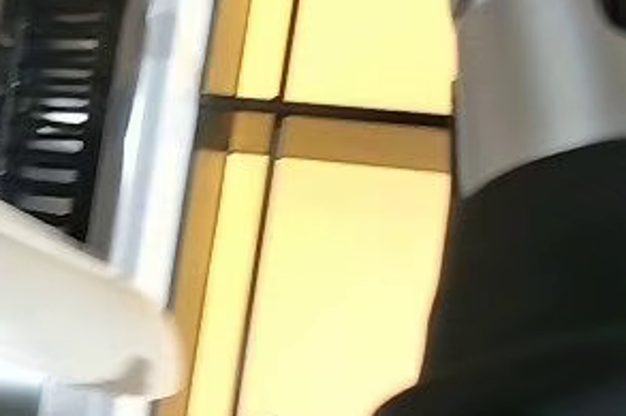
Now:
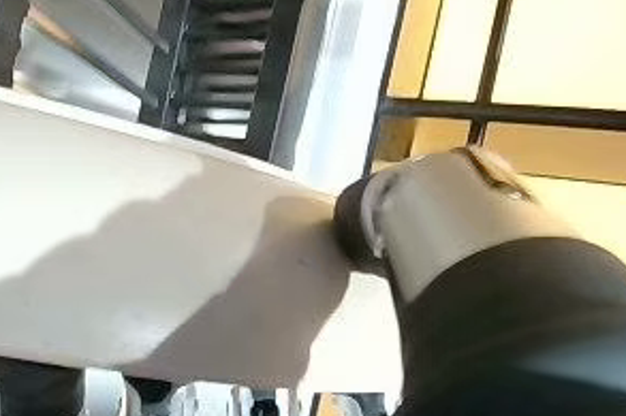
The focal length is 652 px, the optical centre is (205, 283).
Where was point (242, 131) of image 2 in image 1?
[81, 117]
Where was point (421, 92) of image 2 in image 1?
[235, 90]
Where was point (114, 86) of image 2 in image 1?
out of view
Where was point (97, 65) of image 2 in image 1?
out of view
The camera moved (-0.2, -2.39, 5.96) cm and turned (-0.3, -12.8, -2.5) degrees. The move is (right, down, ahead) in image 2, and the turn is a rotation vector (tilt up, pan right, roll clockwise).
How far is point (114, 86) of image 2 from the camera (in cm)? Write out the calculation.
Same point in image 1: out of view, so can't triangulate
Estimated depth ≈ 33.5 cm
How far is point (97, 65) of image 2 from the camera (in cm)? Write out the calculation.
Same point in image 1: out of view, so can't triangulate
Estimated depth ≈ 32.1 cm
